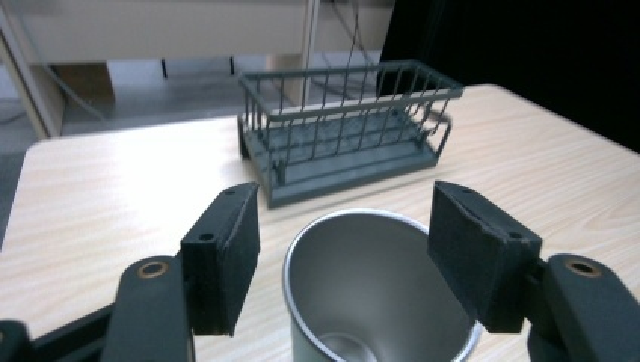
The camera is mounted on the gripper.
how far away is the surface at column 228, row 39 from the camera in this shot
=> 1505mm
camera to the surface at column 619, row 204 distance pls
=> 407mm
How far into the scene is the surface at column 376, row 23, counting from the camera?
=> 1794mm
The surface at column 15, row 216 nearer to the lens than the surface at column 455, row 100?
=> yes
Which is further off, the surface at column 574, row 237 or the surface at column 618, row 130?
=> the surface at column 618, row 130
